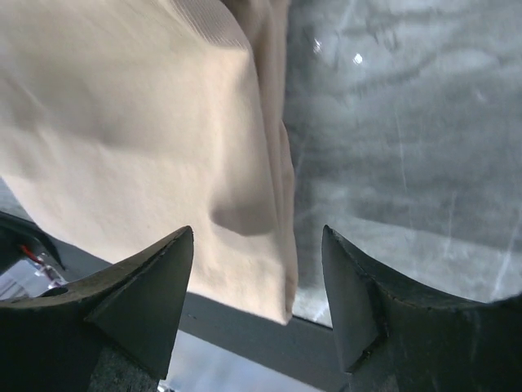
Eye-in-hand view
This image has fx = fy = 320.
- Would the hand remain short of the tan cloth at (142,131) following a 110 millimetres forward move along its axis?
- No.
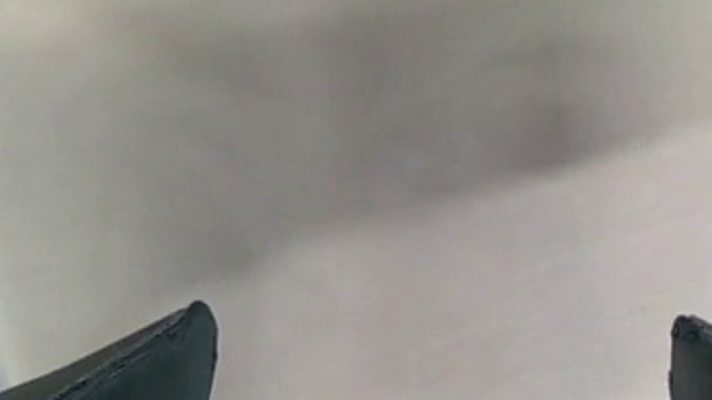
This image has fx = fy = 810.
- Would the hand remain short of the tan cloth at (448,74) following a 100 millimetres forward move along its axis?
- No.
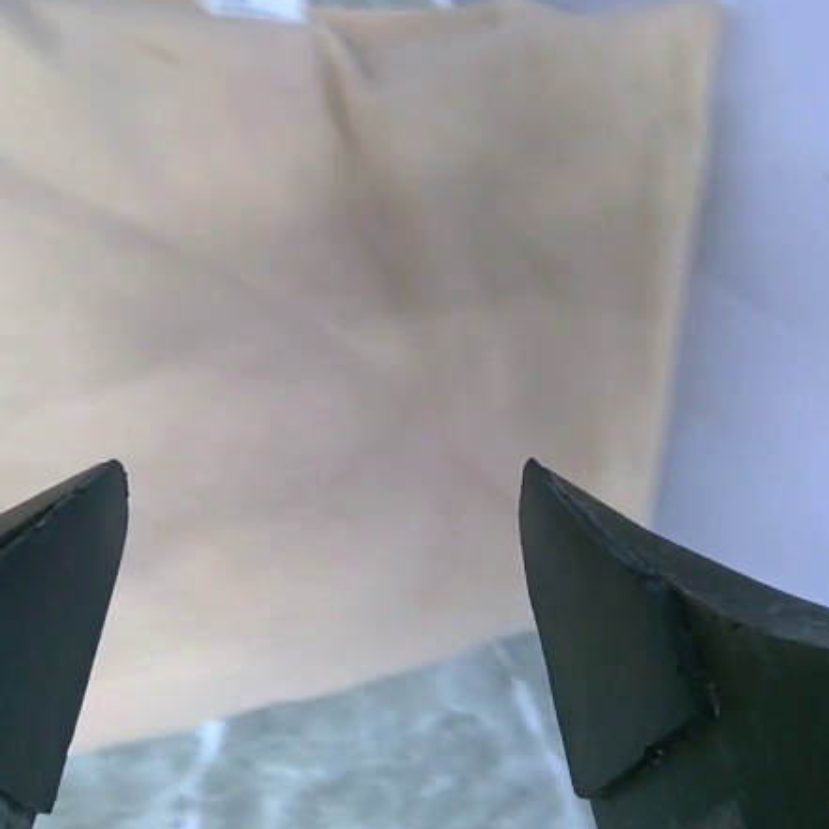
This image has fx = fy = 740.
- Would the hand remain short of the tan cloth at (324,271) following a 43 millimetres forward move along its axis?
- Yes.
